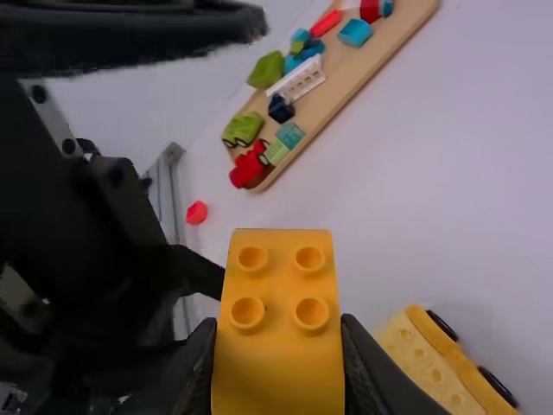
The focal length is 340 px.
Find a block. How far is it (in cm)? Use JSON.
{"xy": [277, 358], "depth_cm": 8.0}
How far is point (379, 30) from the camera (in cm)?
50.3
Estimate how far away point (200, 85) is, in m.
0.779
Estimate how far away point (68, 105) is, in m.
0.732
